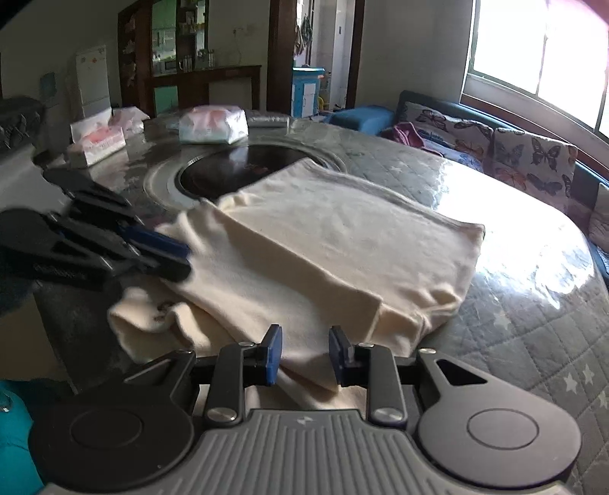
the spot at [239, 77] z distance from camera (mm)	2045
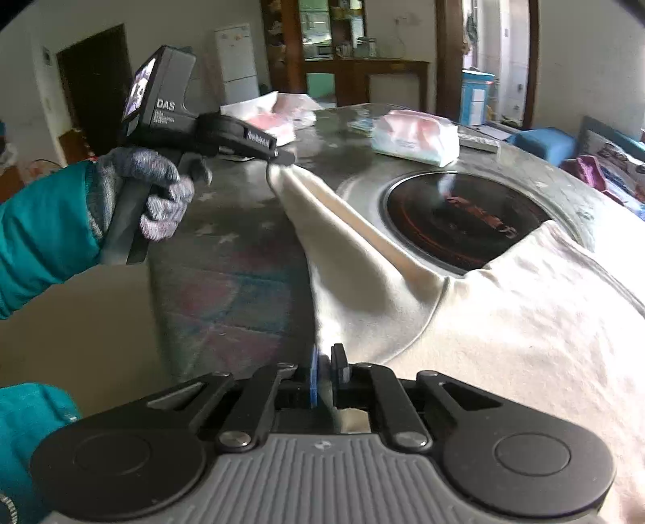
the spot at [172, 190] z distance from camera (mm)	217
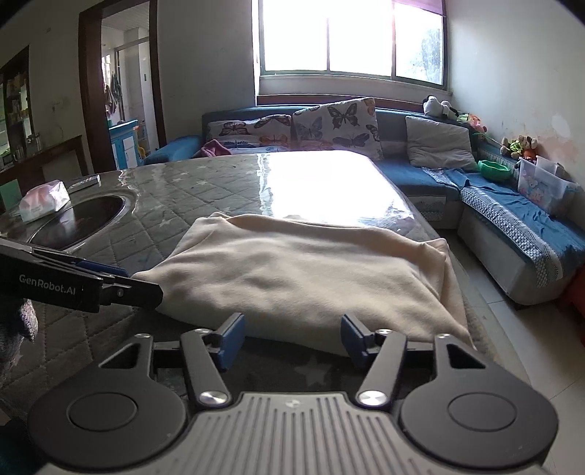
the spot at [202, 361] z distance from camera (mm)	72
